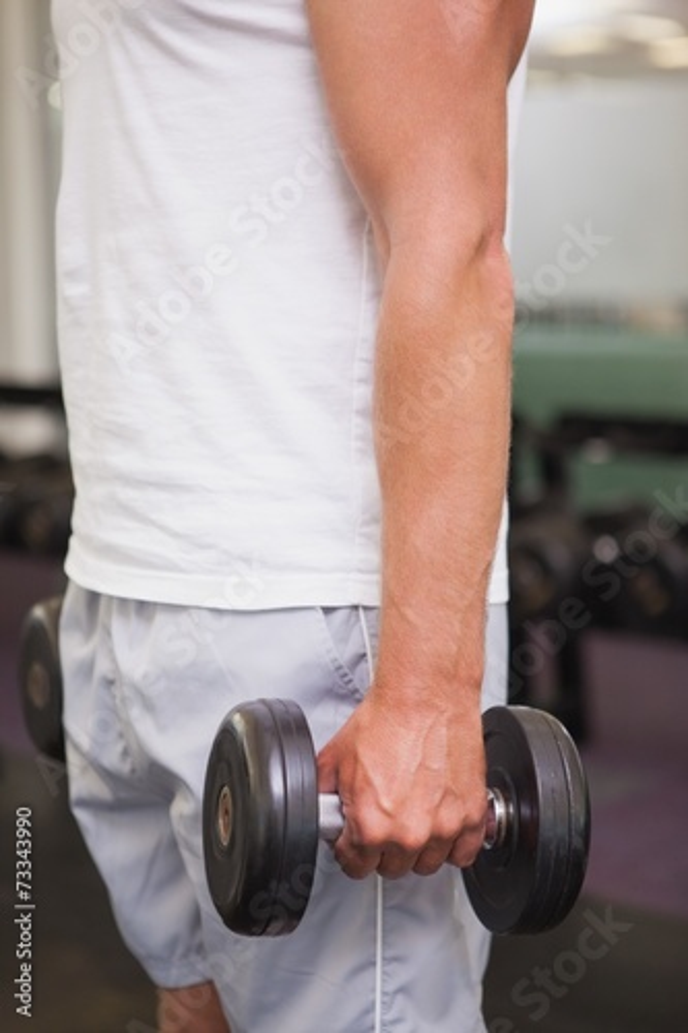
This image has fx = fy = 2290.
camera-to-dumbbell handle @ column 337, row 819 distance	1.39m
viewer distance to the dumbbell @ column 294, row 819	1.37m
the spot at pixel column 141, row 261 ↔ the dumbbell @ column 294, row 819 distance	0.37m
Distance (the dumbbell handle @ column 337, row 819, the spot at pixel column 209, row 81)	0.46m
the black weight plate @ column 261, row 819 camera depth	1.37m
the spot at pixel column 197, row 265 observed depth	1.44m
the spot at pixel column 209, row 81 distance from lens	1.43m
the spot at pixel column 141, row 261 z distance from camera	1.47m
